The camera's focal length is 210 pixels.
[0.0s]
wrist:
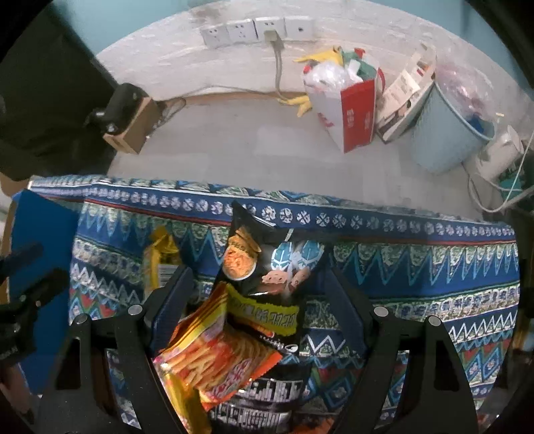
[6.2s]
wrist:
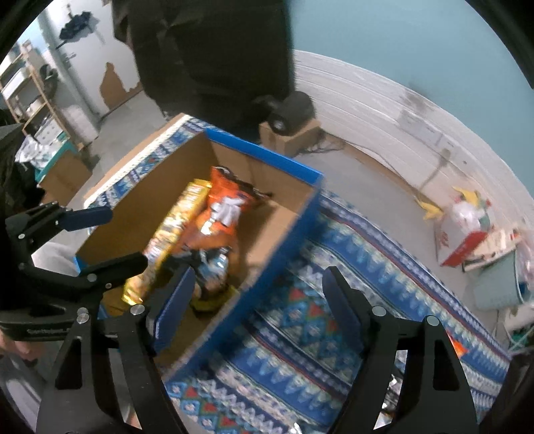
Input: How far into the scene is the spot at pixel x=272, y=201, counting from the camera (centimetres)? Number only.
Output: 34.9
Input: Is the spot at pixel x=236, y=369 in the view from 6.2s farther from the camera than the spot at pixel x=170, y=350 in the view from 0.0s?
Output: yes
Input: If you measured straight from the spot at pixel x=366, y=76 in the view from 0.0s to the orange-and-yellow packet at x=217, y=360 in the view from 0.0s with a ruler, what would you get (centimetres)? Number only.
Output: 57.6
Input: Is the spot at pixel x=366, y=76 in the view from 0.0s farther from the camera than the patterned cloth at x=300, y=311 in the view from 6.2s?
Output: yes
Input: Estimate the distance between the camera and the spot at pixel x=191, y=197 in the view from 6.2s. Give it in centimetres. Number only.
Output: 30.9
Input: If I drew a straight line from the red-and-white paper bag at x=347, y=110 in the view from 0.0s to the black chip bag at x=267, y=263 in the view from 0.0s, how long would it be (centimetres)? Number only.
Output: 43.7
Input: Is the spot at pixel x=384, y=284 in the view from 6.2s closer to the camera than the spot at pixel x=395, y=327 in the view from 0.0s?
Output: no
